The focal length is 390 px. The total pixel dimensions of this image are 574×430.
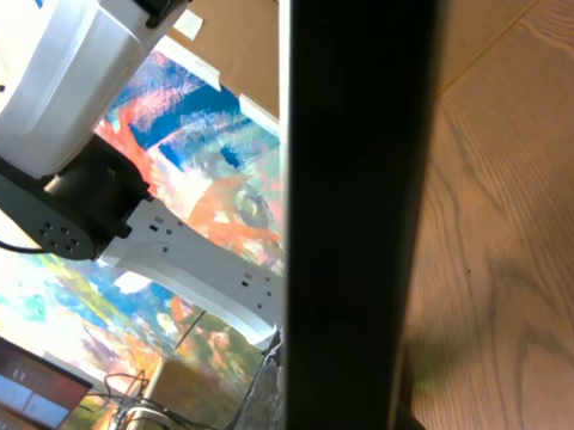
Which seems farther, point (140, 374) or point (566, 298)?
point (140, 374)

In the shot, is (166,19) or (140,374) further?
(140,374)

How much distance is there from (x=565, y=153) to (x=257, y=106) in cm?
62.5

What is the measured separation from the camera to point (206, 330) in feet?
4.714

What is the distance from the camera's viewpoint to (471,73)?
74.0 cm

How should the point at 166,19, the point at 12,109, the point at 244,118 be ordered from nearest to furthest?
the point at 166,19 → the point at 12,109 → the point at 244,118

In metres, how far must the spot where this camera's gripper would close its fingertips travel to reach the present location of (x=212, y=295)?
0.314

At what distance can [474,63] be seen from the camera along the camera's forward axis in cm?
75.9

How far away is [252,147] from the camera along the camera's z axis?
0.961 meters

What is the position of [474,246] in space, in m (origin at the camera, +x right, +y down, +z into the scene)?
(0.238, 0.040, 0.481)

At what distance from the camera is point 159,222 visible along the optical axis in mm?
386

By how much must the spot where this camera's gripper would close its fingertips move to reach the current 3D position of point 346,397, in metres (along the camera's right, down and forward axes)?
(0.004, -0.007, -0.038)

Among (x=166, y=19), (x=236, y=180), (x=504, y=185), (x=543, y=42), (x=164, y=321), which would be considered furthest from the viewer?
(x=164, y=321)

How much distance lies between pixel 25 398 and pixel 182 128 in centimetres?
127.9

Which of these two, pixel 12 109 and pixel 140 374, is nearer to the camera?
pixel 12 109

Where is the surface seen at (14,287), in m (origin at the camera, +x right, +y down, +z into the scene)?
(-0.984, 0.262, 1.446)

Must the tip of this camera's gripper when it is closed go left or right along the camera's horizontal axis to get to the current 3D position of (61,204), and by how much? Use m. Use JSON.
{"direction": "left", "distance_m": 0.191}

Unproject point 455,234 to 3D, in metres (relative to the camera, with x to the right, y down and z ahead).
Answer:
(0.233, 0.027, 0.525)

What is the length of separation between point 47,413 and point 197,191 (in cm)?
117.0

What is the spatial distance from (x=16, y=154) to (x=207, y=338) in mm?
1269

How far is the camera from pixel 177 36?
822 mm

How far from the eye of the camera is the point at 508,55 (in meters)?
0.661

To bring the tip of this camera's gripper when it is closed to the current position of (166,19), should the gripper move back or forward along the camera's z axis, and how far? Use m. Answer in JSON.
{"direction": "forward", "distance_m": 0.145}

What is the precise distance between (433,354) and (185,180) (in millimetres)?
790

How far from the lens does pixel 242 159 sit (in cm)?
98.6

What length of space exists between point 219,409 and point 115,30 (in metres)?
1.747

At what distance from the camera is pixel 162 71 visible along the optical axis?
0.878 meters
